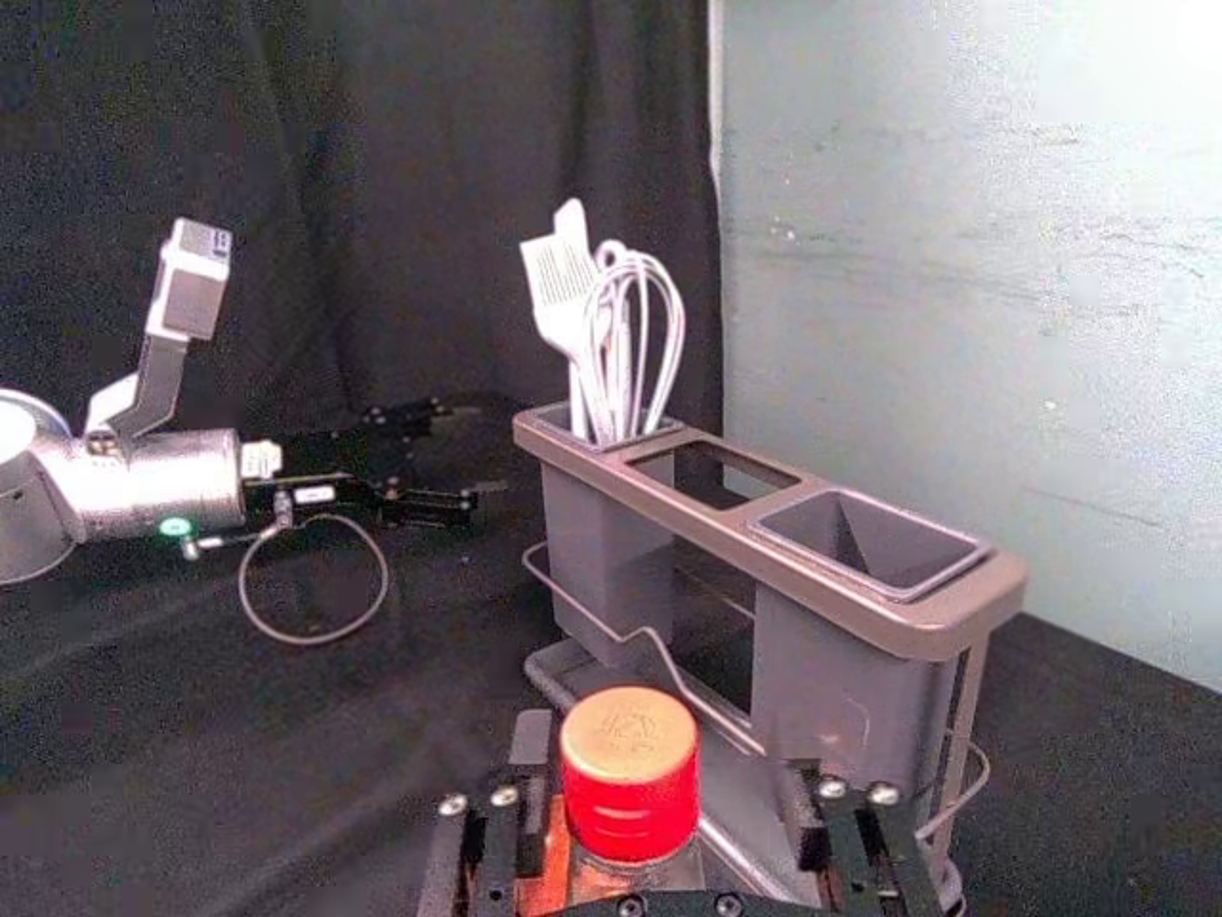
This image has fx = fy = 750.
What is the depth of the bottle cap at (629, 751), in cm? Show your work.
True size ~ 3.5 cm
Opposite edges: (629, 686), (629, 860)
Size in pixels = 860 - 686 = 174 px
Distance from the camera = focal length * true size / size in pixels = 750 * 3.5 / 174 = 15.1 cm
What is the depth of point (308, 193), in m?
0.786
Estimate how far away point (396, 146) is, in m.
0.816
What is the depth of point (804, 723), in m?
0.263
